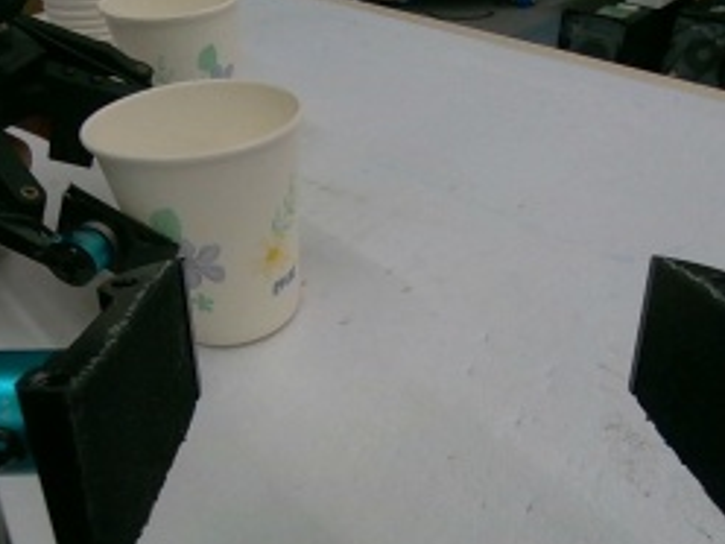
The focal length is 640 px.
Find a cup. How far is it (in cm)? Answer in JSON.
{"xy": [171, 19], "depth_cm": 29.9}
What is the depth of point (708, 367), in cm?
9.2
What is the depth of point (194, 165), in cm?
19.0
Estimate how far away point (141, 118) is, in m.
0.231
